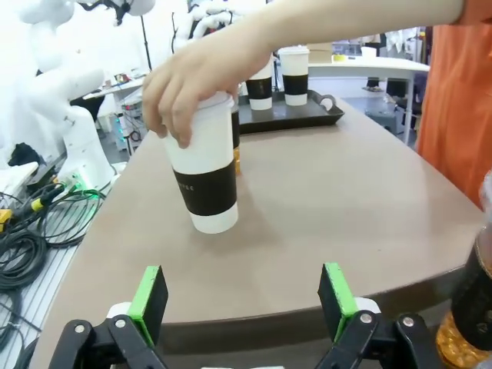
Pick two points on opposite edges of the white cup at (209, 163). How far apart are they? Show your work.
Real size ≈ 7.1 cm
Opposite edges: (171, 165), (234, 162)
Size in pixels = √((234 - 171)² + (165 - 162)²) = 63 px
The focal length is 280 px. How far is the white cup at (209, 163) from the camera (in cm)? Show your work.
Distance from the camera = focal length · real size / size in pixels = 280 · 7.1 / 63 = 31.6 cm
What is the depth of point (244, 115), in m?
0.745
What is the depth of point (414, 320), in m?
0.083
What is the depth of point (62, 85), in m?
0.605
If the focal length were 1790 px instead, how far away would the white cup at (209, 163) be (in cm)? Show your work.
Distance from the camera = focal length · real size / size in pixels = 1790 · 7.1 / 63 = 201.7 cm
